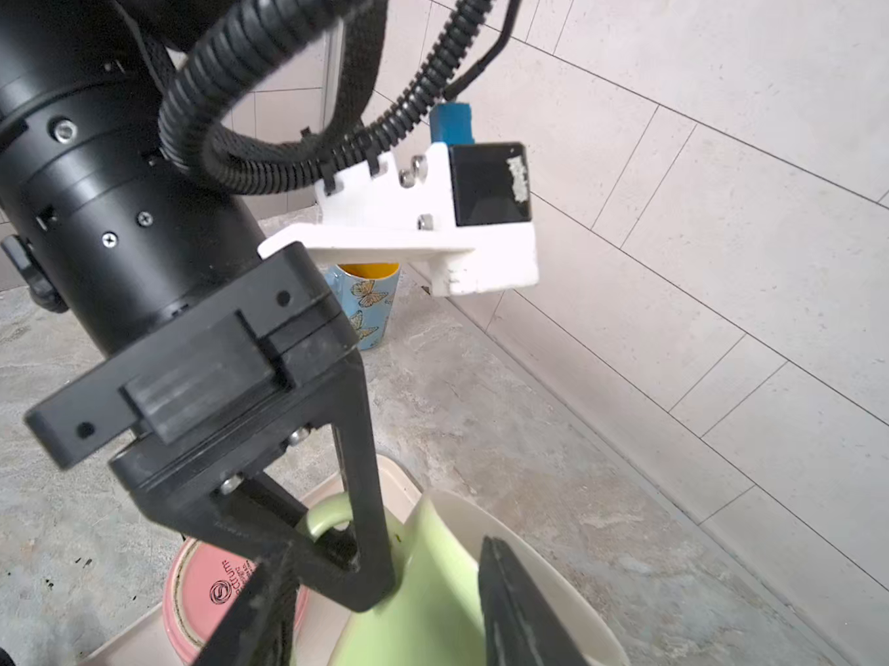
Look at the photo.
- Suppose a radar at the camera lens pinged once. Would the echo off the green mug at column 419, row 635 arrive after the echo off the teal mug at column 363, row 282?
- no
- Pulled directly away from the camera, would the green mug at column 419, row 635 lead the way ahead of the teal mug at column 363, row 282?
- no
